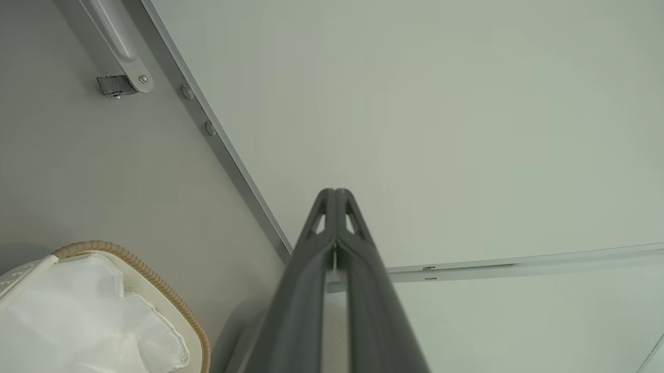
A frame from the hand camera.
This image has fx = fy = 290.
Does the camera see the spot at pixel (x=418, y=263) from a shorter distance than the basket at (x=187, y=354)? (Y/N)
N
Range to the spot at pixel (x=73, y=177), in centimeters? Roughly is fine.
42 cm
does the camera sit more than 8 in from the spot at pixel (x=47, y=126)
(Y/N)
Y
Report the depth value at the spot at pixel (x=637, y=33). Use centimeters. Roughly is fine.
41 cm
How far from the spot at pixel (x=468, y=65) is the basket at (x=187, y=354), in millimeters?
673 mm
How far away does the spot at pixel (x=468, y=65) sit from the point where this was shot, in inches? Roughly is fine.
20 in
